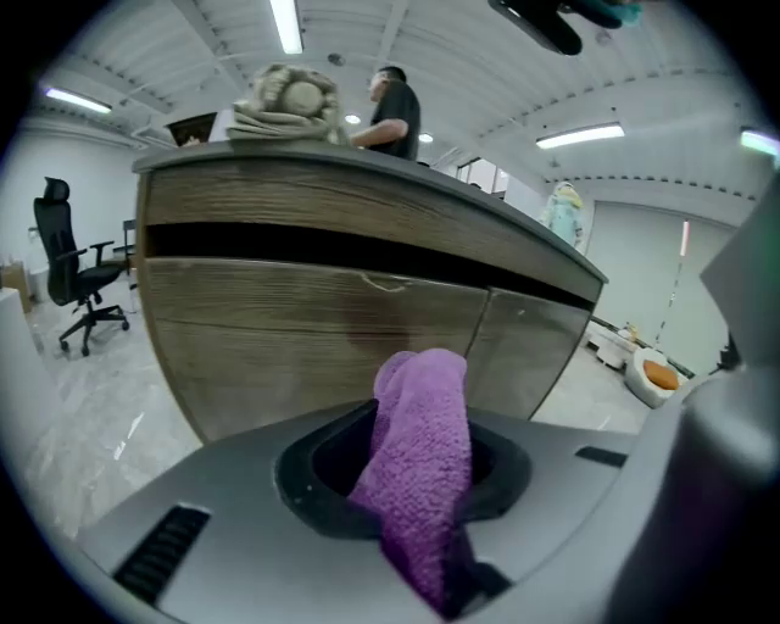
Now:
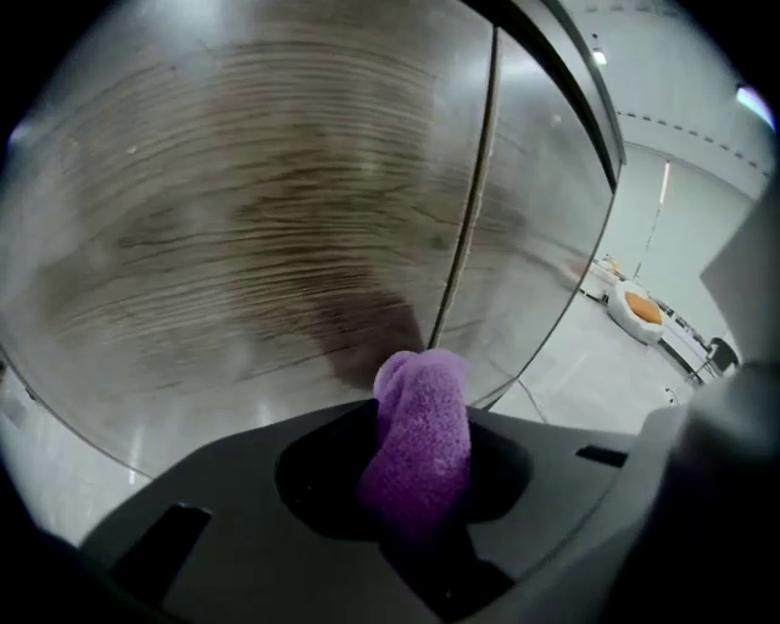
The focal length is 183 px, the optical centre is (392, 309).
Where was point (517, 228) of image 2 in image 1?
[485, 368]
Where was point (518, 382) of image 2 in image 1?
hidden
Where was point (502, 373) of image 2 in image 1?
hidden
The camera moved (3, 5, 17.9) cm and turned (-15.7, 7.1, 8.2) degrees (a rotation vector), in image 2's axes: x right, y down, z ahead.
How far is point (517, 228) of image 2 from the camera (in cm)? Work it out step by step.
Same point in image 1: (485, 368)
Lens distortion: too large to triangulate
Depth: about 10.3 cm
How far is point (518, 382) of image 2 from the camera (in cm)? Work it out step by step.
Same point in image 1: hidden, so can't triangulate
Depth: about 64.8 cm
